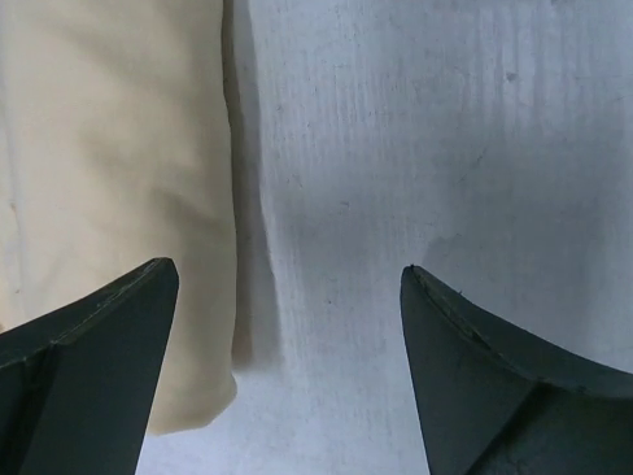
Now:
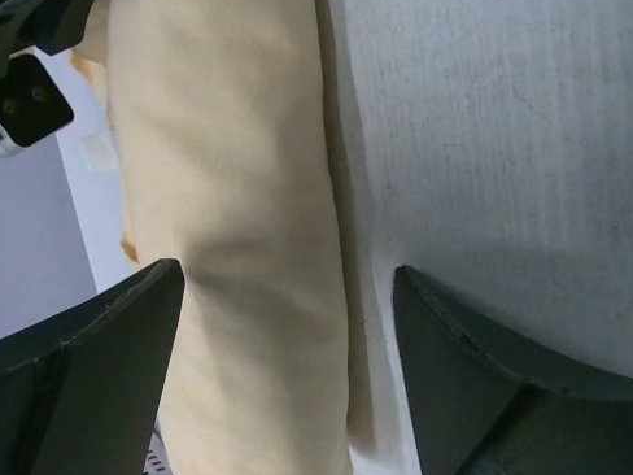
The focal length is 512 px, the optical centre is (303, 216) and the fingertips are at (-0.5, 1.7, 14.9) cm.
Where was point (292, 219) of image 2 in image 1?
[199, 130]
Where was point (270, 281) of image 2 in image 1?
[178, 187]
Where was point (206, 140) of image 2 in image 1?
[122, 50]
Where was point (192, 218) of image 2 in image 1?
[102, 125]
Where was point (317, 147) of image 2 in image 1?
[217, 71]
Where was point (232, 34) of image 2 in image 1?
out of view
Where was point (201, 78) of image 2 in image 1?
out of view
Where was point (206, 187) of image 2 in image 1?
[121, 94]
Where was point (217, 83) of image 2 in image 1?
out of view
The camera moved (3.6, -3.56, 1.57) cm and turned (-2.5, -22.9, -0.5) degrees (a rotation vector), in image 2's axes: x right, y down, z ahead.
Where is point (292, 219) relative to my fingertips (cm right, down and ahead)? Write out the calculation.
Same point in image 1: (199, 130)
Lens distortion: small
Without the rotation = (199, 130) rotated by (2.5, 22.9, 0.5) degrees = (407, 107)
Shift in x = 407 − 292 = 115 px
Pixels from centre = 407 − 303 = 104 px
Depth = (focal length × move right − pixels from centre × move ahead) ÷ shift = (512 × 3.6 − 104 × 1.57) ÷ 115 = (1843.2 − 163.28) ÷ 115 = 1679.92 ÷ 115 = 14.6 cm
Right of the camera = (x − centre x) × depth ÷ focal length = (292 − 303) × 14.6 ÷ 512 = -0.3 cm
Down from the camera = (y − centre y) × depth ÷ focal length = (219 − 216) × 14.6 ÷ 512 = 0.1 cm
Offset = (right, down, depth) − fingertips = (-0.3, 0.1, 14.6) − (-0.5, 1.7, 14.9) = (0.2, -1.6, -0.3) cm
Between the fingers? maybe
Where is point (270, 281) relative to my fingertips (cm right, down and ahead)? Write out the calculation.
Same point in image 1: (178, 187)
Lens distortion: small
Without the rotation = (178, 187) rotated by (2.5, 22.9, 0.5) degrees = (386, 165)
Shift in x = 386 − 270 = 116 px
Pixels from centre = 386 − 303 = 83 px
Depth = (focal length × move right − pixels from centre × move ahead) ÷ shift = (512 × 3.6 − 83 × 1.57) ÷ 116 = (1843.2 − 130.31) ÷ 116 = 1712.89 ÷ 116 = 14.8 cm
Right of the camera = (x − centre x) × depth ÷ focal length = (270 − 303) × 14.8 ÷ 512 = -1.0 cm
Down from the camera = (y − centre y) × depth ÷ focal length = (281 − 216) × 14.8 ÷ 512 = 1.9 cm
Offset = (right, down, depth) − fingertips = (-1.0, 1.9, 14.8) − (-0.5, 1.7, 14.9) = (-0.5, 0.2, -0.1) cm
Between the fingers? yes
